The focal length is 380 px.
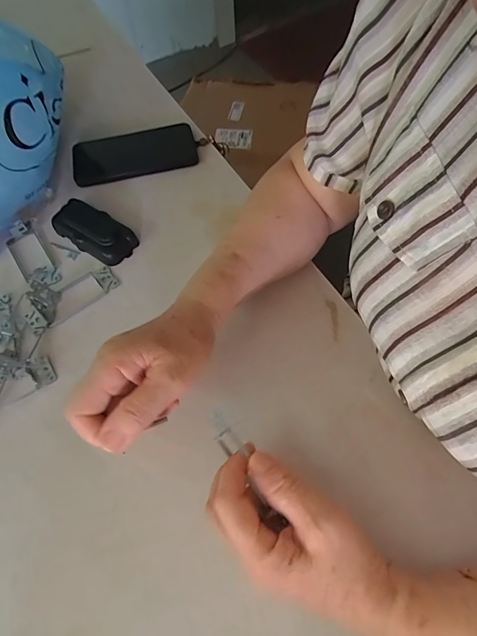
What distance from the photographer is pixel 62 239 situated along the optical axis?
1.516 ft

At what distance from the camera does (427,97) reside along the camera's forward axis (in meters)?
0.230

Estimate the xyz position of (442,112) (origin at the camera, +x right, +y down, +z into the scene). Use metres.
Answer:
(0.122, -0.123, 0.225)

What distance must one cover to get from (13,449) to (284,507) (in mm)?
257

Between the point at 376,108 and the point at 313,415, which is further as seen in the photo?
the point at 313,415

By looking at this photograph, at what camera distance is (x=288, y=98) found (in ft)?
3.656

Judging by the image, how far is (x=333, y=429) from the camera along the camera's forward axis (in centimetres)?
35.8

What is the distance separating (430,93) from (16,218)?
1.473 ft

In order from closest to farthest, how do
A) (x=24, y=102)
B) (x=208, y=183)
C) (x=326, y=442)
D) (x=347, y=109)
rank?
(x=347, y=109)
(x=326, y=442)
(x=24, y=102)
(x=208, y=183)

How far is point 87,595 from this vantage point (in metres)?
0.303

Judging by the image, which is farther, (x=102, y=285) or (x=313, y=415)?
(x=102, y=285)

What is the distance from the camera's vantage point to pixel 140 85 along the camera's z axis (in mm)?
645

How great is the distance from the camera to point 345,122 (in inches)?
12.11

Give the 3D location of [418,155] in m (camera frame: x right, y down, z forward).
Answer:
(0.115, -0.104, 0.240)

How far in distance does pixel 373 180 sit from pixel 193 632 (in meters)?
0.366

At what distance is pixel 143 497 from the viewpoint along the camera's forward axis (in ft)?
1.084

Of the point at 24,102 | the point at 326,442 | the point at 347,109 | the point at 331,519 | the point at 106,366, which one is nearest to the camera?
the point at 331,519

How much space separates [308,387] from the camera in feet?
1.250

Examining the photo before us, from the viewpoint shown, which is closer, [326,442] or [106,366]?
[106,366]

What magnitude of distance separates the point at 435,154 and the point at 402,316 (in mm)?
104

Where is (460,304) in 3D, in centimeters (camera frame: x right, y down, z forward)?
(14.0, -0.8, 23.7)

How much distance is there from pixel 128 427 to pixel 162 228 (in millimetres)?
282
